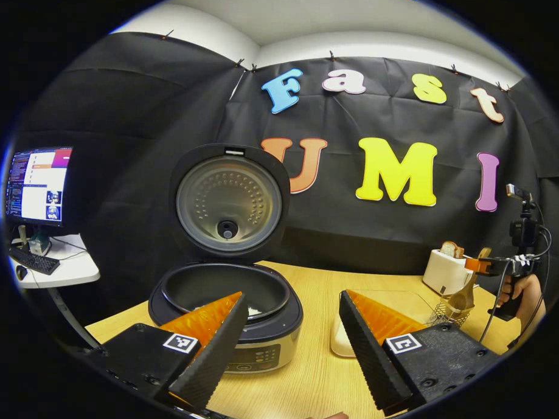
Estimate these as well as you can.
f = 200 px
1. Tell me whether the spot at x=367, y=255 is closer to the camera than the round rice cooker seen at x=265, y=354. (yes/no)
No
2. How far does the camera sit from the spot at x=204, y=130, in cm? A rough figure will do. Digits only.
92
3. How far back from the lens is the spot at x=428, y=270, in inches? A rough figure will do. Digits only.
21
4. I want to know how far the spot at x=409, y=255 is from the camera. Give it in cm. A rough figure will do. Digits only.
64
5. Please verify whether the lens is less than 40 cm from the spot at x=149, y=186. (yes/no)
No
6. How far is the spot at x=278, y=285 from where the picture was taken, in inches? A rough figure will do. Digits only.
12
